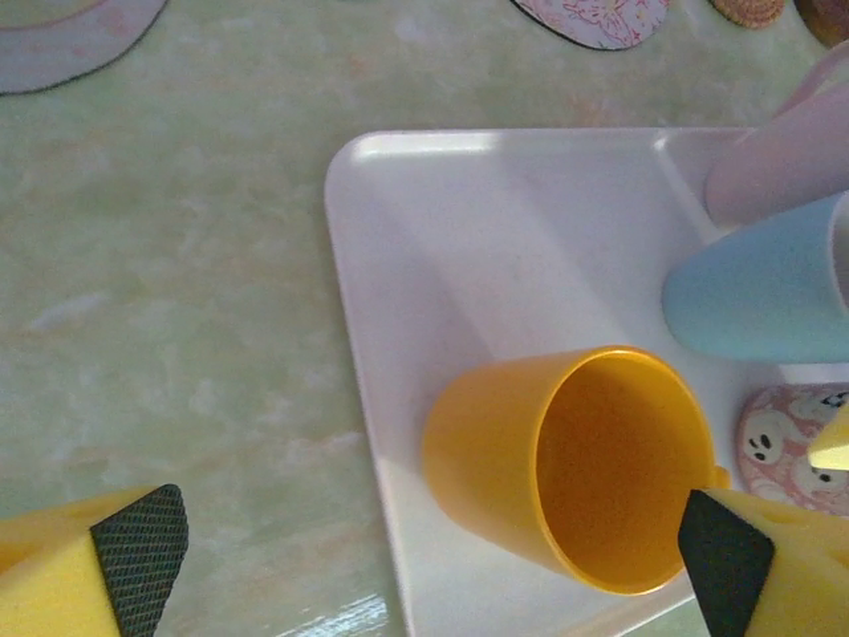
If the yellow cup at (571, 457) shifted slightly left in the frame, would the horizontal distance between the yellow cup at (571, 457) and the blue cup at (762, 295) shrink? Answer: no
Compared with panning left, does panning the camera right carry less or more chance of the round pink coaster at (612, 25) blocking the middle of the view? Answer: more
Which way, left or right, would the yellow cup at (571, 457) travel in the picture if someone kicked it straight away from the blue cup at (762, 295)? Answer: left
Rejecting the object shown lower in the frame, which of the blue cup at (762, 295) or the yellow cup at (571, 457) would be chosen? Answer: the blue cup
